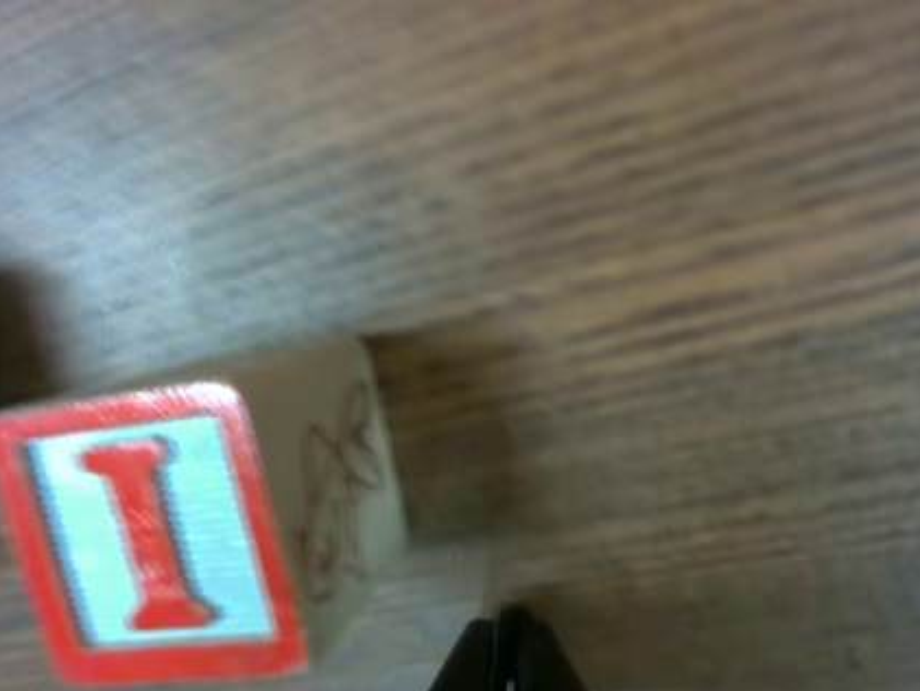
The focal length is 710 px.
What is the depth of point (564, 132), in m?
0.083
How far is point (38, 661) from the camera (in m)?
0.113
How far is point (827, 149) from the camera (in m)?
0.078
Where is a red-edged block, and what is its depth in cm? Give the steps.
Location: (127, 477)
Edges: (106, 398), (174, 679)
Size in the image = √((174 - 106)² + (679 - 398)²) = 289 px
Actual size ≈ 2.8 cm
Depth = focal length × actual size / size in the image = 710 × 2.8 / 289 = 6.9 cm
